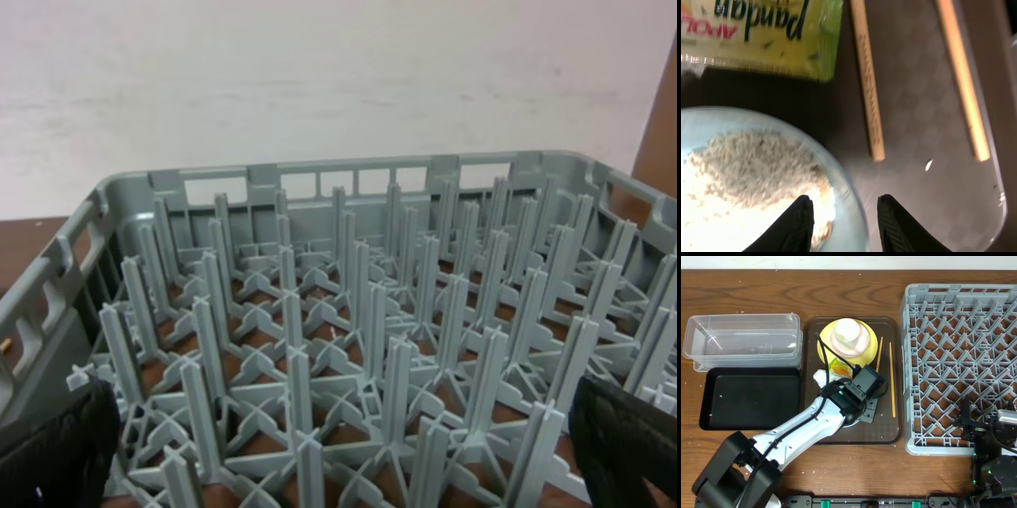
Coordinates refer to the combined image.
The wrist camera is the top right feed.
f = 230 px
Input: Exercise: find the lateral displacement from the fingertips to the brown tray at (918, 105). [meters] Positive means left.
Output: -0.046
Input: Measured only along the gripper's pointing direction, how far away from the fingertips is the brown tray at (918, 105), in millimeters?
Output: 58
